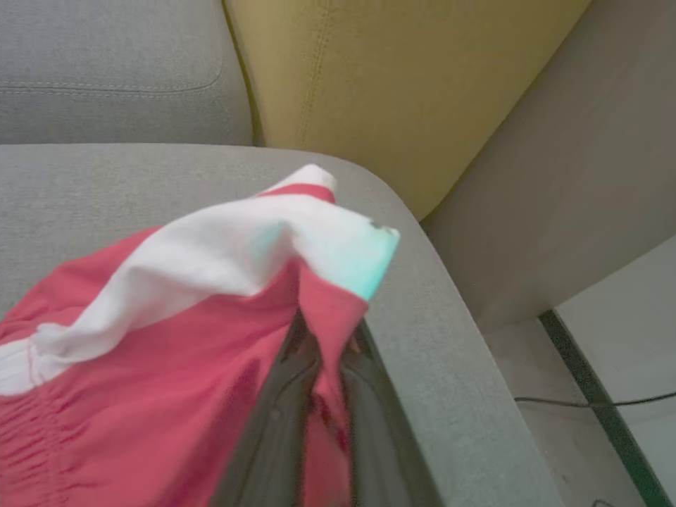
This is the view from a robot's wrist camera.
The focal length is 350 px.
what is distance between the yellow back cushion at (379, 92) and the spot at pixel (30, 209)
No need to be exact. Write numbers in words.
=> thirty-two centimetres
Guess how far the spot at pixel (492, 470) is from the lens. No need to be exact. Write numbers in words.
=> eighteen centimetres
Distance between the spot at pixel (404, 39) and the spot at pixel (103, 24) please
No need to be exact. Write numbers in words.
=> thirty-one centimetres
What's the additional depth of the yellow back cushion at (379, 92) compared with the spot at pixel (168, 171)? No need to be exact. Write numbers in words.
=> twelve centimetres
Estimate the distance between the camera and the spot at pixel (103, 24). No need to be exact. Write numbers in words.
=> thirty-six centimetres
Farther one, the spot at pixel (30, 209) or the spot at pixel (241, 27)?
=> the spot at pixel (241, 27)
